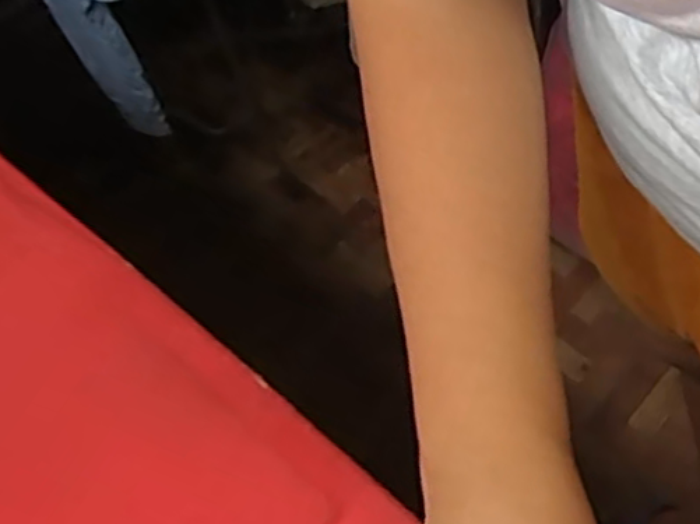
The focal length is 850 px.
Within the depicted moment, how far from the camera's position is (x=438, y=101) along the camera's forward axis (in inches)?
13.87

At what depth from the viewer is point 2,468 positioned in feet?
1.61

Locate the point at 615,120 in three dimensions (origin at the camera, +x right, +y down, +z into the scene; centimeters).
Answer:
(12.7, -6.7, 38.9)

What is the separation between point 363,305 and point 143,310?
103.4 centimetres

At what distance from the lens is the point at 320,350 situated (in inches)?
59.45

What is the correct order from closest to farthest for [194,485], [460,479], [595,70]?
[460,479], [595,70], [194,485]

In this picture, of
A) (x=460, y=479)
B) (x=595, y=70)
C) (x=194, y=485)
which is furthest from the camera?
(x=194, y=485)

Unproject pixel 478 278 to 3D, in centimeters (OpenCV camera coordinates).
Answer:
(5.3, 0.7, 34.5)

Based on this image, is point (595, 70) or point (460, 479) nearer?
point (460, 479)

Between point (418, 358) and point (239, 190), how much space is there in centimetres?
138.8

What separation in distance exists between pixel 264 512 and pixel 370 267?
1.17 meters

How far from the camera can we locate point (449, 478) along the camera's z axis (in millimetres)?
347

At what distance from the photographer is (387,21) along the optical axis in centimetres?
37.5

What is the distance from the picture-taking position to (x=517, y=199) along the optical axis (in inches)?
13.99

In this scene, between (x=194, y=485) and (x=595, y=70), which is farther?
(x=194, y=485)

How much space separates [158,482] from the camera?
450mm

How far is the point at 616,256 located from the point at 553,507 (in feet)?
1.15

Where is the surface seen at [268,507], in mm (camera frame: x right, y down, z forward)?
(-35, 112, 427)

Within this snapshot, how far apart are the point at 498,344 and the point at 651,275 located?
0.31m

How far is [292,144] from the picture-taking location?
5.634 ft

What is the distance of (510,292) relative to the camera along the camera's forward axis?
1.139 feet

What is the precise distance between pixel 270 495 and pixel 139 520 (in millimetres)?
63
